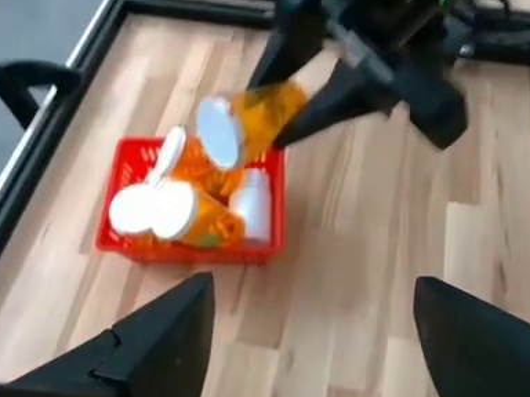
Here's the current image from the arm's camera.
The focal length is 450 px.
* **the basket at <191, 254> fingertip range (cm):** 29.3
